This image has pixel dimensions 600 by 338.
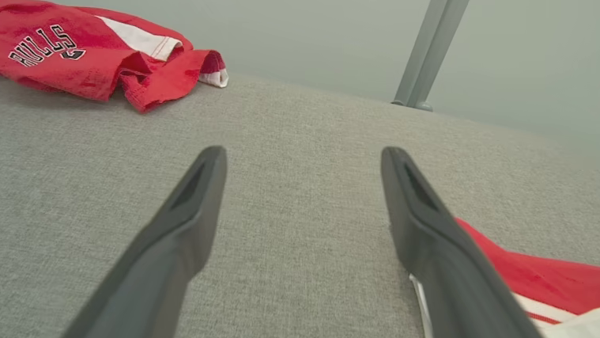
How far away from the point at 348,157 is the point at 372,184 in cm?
3.6

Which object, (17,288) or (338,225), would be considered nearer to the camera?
(17,288)

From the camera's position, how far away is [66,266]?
20.9cm

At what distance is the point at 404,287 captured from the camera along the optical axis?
9.77 inches

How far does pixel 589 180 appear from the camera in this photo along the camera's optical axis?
424 mm

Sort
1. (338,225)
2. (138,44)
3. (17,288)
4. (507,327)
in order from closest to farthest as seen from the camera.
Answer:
(507,327) < (17,288) < (338,225) < (138,44)

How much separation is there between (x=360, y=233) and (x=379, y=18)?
0.475 meters

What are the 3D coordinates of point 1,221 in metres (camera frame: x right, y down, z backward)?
(-0.173, 0.031, -0.220)

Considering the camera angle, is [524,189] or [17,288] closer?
[17,288]

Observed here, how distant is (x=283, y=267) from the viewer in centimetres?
23.8

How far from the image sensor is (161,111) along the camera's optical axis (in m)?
0.340

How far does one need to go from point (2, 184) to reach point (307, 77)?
531 mm

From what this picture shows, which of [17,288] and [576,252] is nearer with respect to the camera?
[17,288]

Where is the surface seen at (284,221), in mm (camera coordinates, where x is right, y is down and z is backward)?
(-11, 35, -267)

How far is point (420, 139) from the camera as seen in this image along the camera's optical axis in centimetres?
40.2

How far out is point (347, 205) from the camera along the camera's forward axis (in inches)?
11.61

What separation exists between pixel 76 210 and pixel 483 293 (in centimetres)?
23.8

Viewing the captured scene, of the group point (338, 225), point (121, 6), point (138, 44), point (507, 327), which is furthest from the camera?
point (121, 6)

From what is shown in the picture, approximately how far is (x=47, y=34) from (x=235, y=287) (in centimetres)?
28.4

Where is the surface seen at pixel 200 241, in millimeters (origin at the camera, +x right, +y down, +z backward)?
(-22, 16, -87)

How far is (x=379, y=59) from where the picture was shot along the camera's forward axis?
26.66 inches

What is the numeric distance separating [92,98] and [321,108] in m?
0.217

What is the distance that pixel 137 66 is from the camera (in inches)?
13.89
